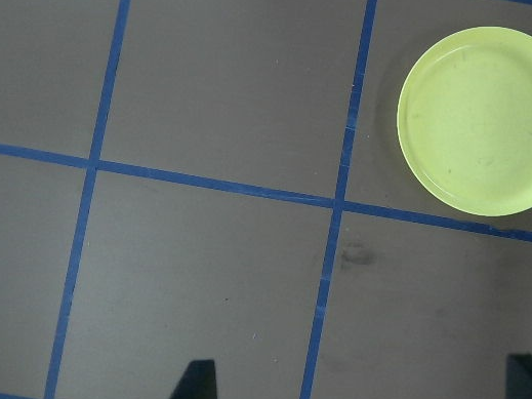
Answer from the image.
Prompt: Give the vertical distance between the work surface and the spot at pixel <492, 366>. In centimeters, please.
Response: 0.0

